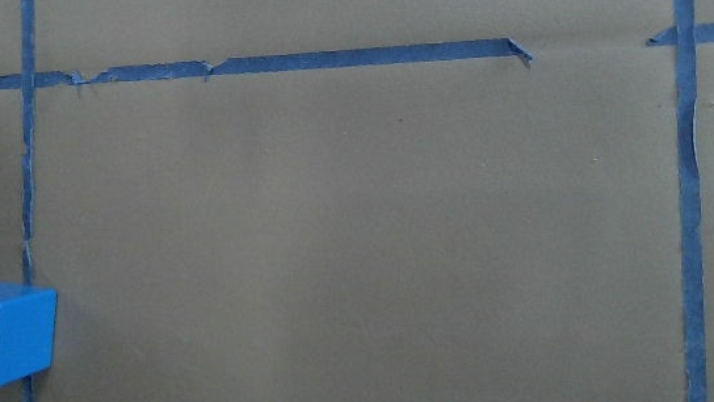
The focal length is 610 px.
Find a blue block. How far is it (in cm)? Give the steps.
Position in the image: (20, 310)
Endpoints: (12, 379), (17, 284)
Apparent size = √((17 − 12)² + (379 − 284)²) = 95 px
Real size ≈ 5.7 cm
Distance from the camera = focal length × real size ÷ apparent size = 610 × 5.7 ÷ 95 = 36.6 cm
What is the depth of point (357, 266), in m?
0.349
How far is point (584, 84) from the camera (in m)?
0.327
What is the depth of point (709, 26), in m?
0.315
